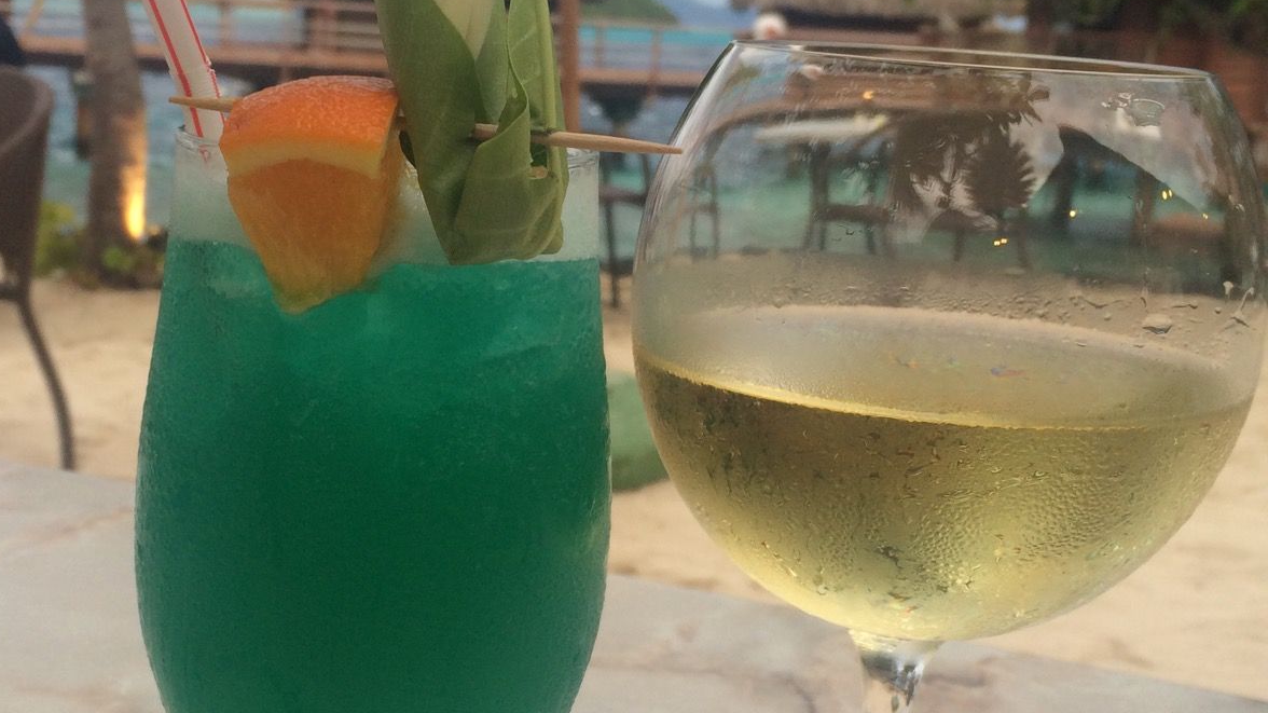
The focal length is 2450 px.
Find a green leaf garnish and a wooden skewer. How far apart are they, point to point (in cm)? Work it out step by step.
Green leaf garnish: pixel (467, 95), depth ≈ 37.4 cm
Wooden skewer: pixel (481, 129), depth ≈ 37.5 cm
Offset across the image ≈ 0.6 cm
Depth offset = 37.5 − 37.4 = 0.1 cm
Straight-line distance = √(offset across the image² + depth offset²) = √(0.6² + 0.1²) = 0.6 cm
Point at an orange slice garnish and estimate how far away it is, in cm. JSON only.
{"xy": [315, 180], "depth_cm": 37.9}
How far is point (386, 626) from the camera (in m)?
0.401
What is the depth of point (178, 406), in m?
0.421
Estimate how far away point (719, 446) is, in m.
0.428
